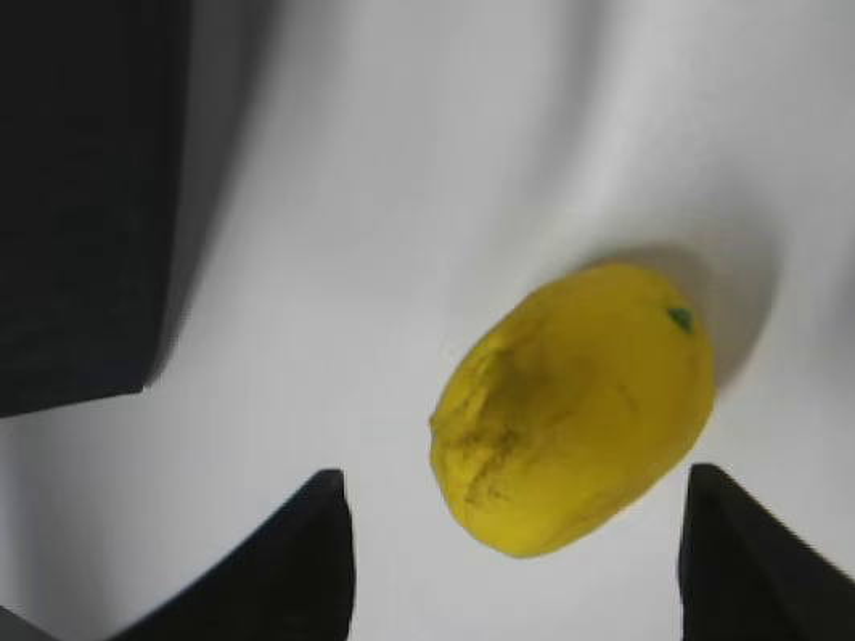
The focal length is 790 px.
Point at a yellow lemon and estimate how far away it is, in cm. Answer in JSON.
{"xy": [584, 394], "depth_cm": 13.8}
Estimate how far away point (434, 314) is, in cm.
19.4
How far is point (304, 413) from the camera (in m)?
0.226
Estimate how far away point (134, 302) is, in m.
0.220
